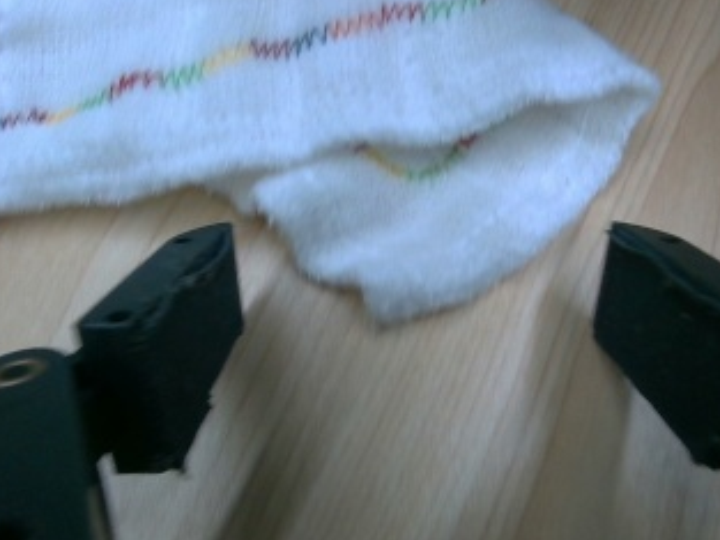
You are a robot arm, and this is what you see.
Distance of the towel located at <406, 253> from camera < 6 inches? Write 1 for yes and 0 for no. 1
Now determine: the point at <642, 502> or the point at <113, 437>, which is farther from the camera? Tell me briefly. Probably the point at <642, 502>.
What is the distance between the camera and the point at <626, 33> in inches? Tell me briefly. It's roughly 5.4 inches from the lens.
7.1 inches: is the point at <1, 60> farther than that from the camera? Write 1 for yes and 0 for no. 0
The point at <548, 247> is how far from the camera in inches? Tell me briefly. 4.3 inches or so.
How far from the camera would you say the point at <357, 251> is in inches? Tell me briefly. Somewhere near 4.2 inches.
